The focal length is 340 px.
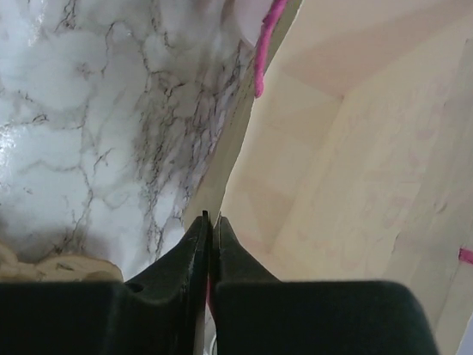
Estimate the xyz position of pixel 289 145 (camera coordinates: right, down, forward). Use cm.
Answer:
(5.6, -3.3, 35.9)

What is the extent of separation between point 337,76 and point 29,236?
34.2 cm

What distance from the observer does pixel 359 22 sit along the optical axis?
10.21 inches

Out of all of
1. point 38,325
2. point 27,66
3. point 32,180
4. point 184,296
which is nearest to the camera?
point 38,325

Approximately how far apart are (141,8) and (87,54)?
7.3 cm

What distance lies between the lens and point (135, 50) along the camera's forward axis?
34.4cm

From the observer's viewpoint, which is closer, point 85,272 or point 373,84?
point 373,84

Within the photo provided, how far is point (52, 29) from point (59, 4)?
23 mm

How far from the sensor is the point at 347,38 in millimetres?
278

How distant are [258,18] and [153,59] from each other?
0.155m

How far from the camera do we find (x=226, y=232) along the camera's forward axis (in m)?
0.123

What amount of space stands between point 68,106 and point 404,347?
34.6cm

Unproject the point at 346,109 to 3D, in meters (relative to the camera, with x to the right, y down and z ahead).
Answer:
(0.112, -0.069, 0.346)

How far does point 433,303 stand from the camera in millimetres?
159

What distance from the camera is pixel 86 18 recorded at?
0.305m

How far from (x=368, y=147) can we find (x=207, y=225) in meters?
0.193

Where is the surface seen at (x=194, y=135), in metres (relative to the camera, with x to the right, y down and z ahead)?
(-0.052, -0.052, 0.419)

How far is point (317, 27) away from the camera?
11.08 inches

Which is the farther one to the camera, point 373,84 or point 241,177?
point 241,177

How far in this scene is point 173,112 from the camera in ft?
1.283

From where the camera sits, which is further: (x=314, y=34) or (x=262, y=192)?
(x=262, y=192)

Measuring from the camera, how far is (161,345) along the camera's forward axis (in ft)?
0.178

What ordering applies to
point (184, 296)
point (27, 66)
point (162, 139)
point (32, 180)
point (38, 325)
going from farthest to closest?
point (162, 139) → point (32, 180) → point (27, 66) → point (184, 296) → point (38, 325)
